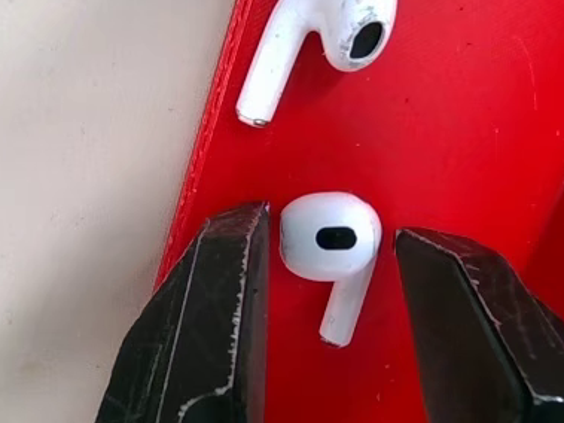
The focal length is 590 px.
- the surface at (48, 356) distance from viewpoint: 104 millimetres.
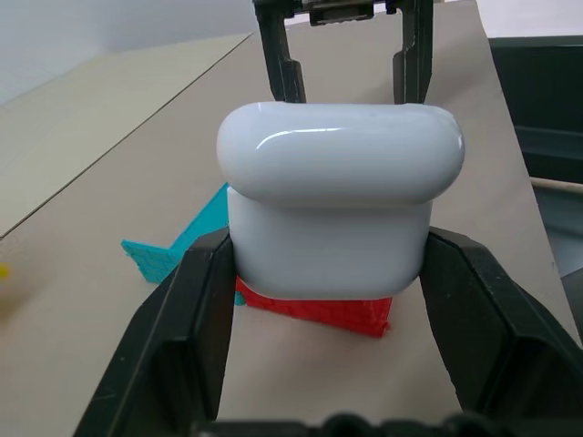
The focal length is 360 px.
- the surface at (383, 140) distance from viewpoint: 66 millimetres.
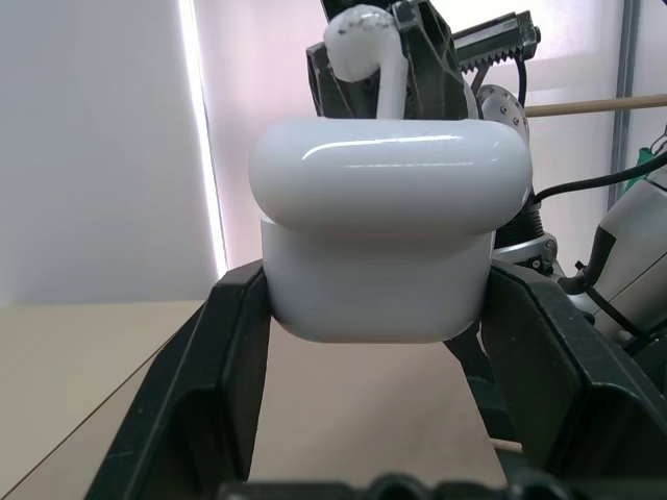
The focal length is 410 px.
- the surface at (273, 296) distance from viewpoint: 90 millimetres.
